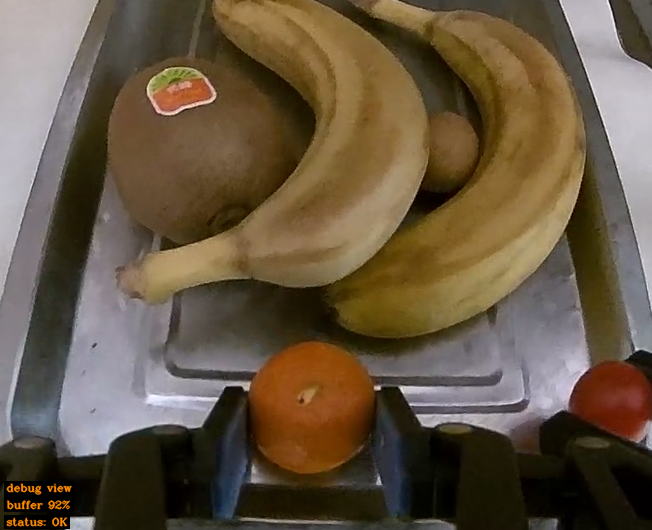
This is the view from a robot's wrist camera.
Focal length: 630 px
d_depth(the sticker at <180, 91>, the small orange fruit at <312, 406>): 3.6 centimeters.
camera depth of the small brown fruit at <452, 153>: 19.9 centimeters.
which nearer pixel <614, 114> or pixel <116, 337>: Pixel <116, 337>.
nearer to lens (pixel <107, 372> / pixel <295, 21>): Pixel <107, 372>.
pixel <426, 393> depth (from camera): 18.5 centimeters.
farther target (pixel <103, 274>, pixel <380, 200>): Pixel <103, 274>.
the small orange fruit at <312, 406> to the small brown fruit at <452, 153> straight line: 10.3 centimeters.
